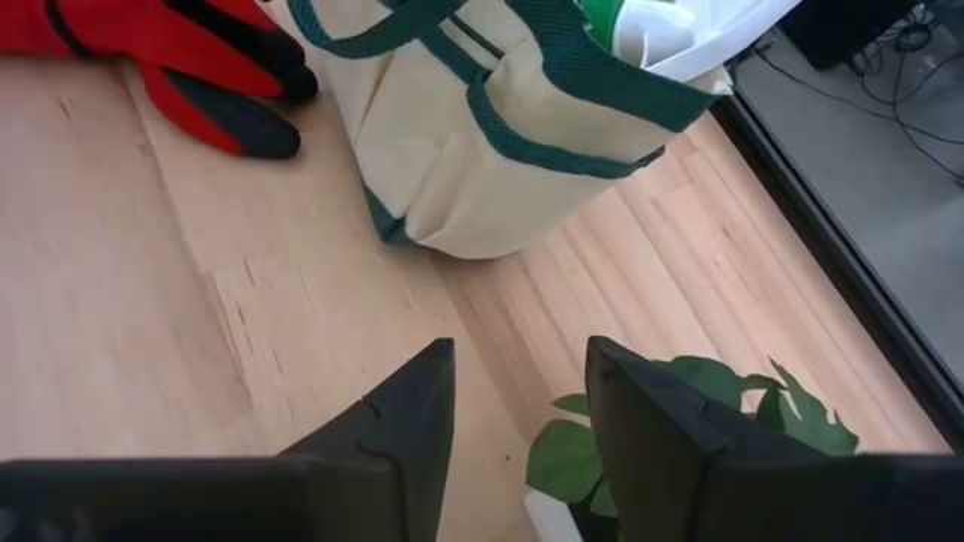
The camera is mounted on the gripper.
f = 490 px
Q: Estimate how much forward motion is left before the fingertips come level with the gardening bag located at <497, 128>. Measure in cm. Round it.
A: 10 centimetres
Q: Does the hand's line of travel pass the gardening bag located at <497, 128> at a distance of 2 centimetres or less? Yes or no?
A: no
